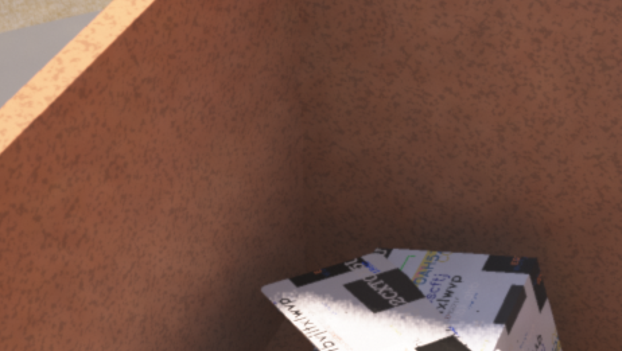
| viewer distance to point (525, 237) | 50.6 cm. |
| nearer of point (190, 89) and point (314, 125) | Point (190, 89). |
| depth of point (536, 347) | 47.7 cm. |
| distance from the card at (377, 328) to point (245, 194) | 7.5 cm. |
